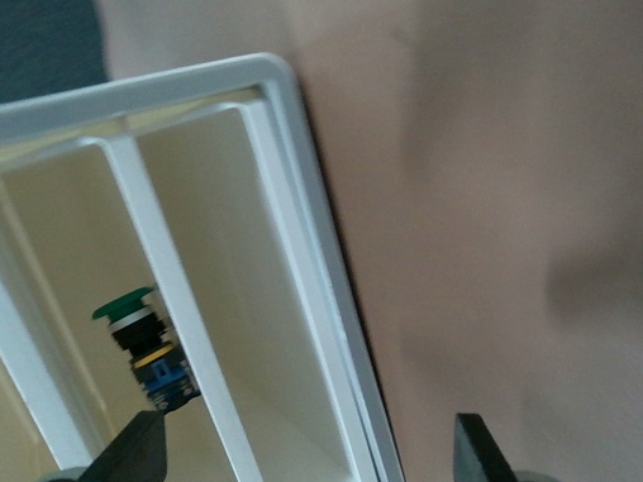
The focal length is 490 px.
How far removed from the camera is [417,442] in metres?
0.27

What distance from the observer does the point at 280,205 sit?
26.2 centimetres

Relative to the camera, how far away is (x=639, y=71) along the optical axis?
0.386ft

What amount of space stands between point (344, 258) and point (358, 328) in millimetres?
42

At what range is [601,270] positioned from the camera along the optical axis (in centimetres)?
14.3

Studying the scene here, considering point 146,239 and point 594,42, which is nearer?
point 594,42

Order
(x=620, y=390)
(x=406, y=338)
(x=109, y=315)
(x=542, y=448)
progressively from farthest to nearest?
(x=109, y=315), (x=406, y=338), (x=542, y=448), (x=620, y=390)

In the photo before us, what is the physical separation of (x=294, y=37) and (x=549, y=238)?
0.506ft

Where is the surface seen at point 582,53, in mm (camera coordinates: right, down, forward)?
(69, -50, 128)

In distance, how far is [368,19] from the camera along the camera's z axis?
0.19 metres

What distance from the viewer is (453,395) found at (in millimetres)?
228

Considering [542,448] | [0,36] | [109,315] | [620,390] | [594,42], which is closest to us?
[594,42]

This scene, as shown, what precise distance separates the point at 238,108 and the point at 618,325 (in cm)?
18.9

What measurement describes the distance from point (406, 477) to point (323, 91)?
235mm

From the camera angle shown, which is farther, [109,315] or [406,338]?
[109,315]

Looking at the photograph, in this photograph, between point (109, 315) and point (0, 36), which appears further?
point (0, 36)

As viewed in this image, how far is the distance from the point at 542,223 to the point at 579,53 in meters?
0.05

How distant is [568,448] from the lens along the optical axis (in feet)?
0.58

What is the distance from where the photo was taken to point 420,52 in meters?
0.17

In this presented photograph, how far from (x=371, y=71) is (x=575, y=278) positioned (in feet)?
0.37

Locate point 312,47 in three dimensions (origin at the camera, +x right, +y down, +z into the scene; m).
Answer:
(-0.004, -0.089, 0.229)

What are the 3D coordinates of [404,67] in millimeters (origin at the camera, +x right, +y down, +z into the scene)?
(31, -65, 184)

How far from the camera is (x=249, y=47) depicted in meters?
0.28
